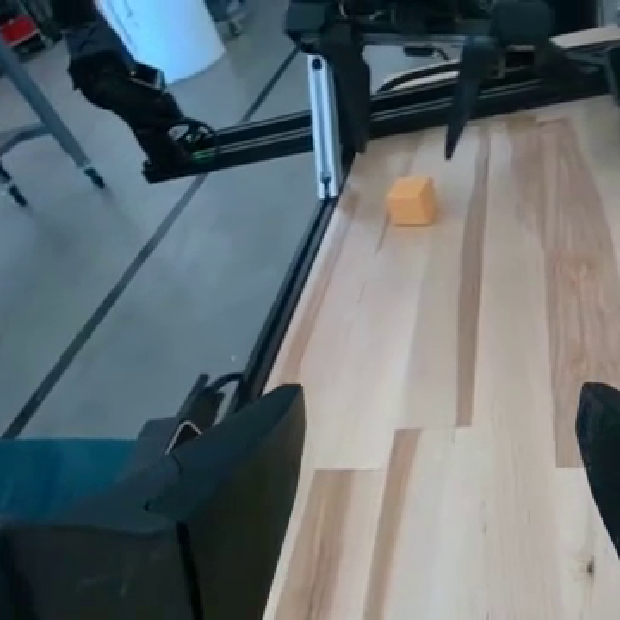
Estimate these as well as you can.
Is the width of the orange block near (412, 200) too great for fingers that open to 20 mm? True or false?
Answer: True.
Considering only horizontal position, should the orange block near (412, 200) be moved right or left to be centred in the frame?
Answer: Left.
